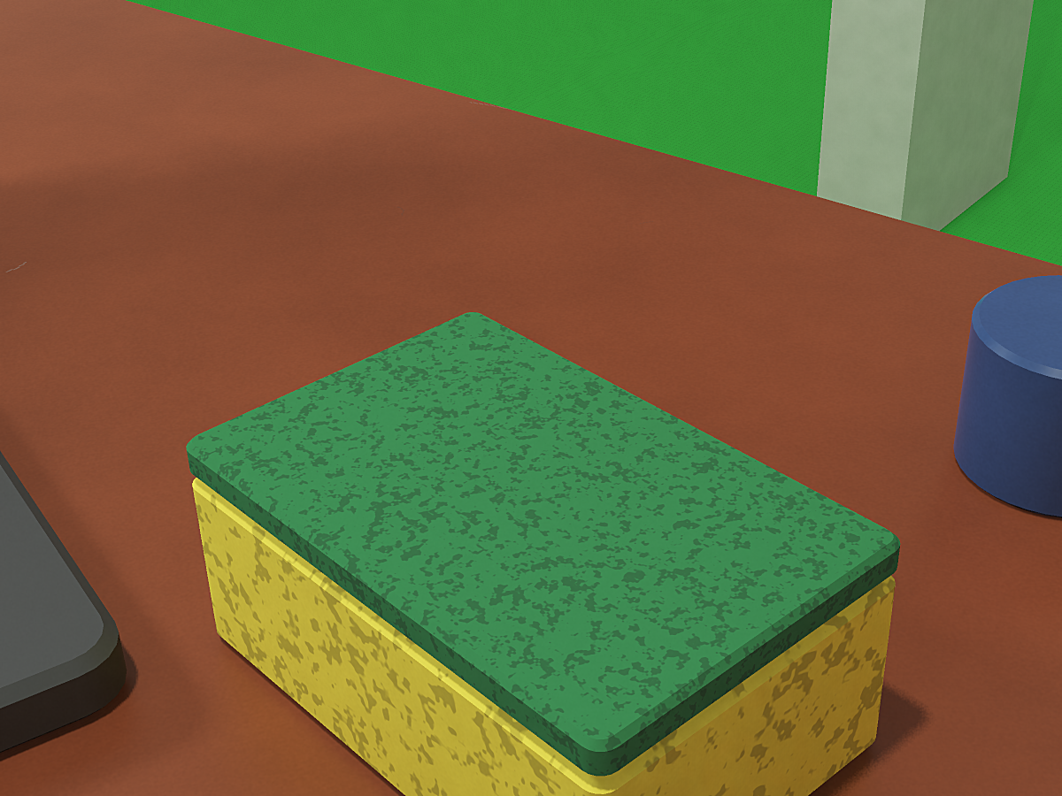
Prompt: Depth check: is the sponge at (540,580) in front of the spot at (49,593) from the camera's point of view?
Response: Yes

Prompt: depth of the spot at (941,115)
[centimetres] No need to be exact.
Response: 221

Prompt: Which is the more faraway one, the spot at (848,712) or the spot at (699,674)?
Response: spot at (848,712)

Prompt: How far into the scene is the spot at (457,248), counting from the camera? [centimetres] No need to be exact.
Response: 38

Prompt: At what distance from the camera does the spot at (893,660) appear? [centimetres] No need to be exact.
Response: 26

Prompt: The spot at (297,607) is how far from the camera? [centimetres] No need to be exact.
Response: 24

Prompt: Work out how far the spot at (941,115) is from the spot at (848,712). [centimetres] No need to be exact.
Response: 210

